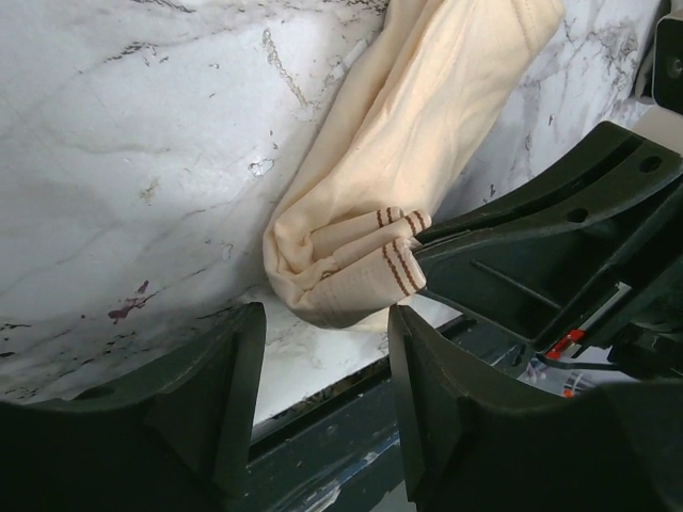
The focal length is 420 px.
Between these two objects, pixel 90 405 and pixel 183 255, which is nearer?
pixel 90 405

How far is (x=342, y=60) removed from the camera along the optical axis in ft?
0.473

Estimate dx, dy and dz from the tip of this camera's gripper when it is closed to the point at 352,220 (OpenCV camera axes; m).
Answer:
(0.010, -0.034, 0.003)

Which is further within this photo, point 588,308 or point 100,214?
point 588,308

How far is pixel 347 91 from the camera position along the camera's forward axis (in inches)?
5.63

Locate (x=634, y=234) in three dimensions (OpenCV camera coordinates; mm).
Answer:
(119, -11, 170)

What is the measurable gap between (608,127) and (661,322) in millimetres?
101

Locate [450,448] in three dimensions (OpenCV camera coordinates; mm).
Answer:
(17, 31, 68)

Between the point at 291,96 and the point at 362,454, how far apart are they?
9.02 inches

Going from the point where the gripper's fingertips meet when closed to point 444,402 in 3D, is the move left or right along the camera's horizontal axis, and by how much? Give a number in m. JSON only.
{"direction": "right", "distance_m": 0.024}

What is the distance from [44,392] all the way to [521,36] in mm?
217

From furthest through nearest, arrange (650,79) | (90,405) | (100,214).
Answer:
(650,79) > (100,214) > (90,405)

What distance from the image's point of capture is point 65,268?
4.17 inches

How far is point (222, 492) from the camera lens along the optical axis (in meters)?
0.097

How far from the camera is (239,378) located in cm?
11.2

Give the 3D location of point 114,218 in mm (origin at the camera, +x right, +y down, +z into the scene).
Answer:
(-61, -11, 110)

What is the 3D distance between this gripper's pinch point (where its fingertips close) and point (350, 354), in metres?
0.076

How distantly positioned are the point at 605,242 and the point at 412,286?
0.098m

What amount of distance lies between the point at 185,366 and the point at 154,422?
2.7 cm

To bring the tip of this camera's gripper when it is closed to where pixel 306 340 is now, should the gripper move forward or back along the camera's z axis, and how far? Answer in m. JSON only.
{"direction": "forward", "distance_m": 0.039}

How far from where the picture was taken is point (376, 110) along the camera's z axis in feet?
0.467

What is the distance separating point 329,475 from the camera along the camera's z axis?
0.826 ft

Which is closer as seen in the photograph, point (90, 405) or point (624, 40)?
point (90, 405)

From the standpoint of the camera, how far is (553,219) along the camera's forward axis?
17.4 centimetres

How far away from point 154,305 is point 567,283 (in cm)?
17.2

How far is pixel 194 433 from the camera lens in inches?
3.12

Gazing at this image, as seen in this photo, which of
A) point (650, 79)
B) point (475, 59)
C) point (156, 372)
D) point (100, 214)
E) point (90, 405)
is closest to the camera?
point (90, 405)
